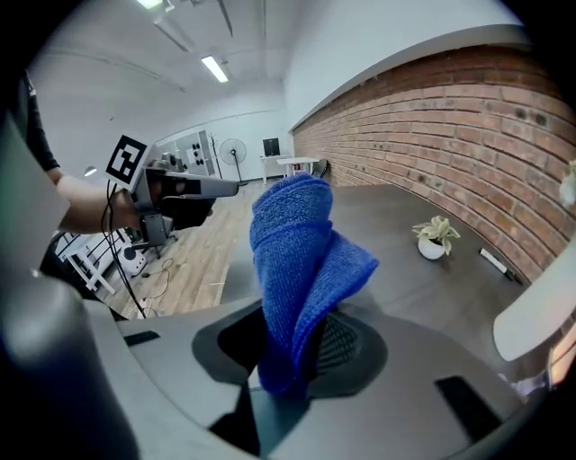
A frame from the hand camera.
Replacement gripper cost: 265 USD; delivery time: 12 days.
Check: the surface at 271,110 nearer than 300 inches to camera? yes
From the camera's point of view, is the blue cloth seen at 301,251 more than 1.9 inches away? yes
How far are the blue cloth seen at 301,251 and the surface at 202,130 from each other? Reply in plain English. Going straight from the blue cloth seen at 301,251 to the surface at 202,130 covers 196.6 inches.
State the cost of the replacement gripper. The replacement gripper costs 265 USD.
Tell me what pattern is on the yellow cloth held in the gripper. The cloth is blue, not yellow.
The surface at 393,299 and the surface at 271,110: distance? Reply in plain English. The straight-line distance between the surface at 393,299 and the surface at 271,110 is 177.3 inches.
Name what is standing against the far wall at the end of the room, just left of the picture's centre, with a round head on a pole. It is a standing fan.
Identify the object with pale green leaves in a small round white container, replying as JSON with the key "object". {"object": "potted plant"}
